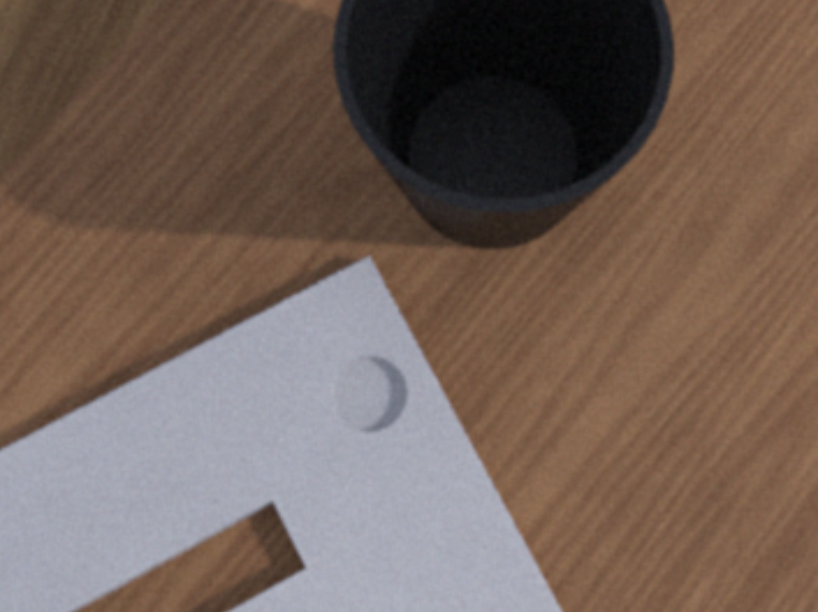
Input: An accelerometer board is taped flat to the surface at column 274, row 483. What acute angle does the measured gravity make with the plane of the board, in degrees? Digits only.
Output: 90
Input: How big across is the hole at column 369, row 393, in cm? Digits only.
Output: 2.1
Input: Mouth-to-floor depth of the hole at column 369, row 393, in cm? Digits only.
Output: 0.4
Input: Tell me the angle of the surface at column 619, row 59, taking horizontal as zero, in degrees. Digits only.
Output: 82
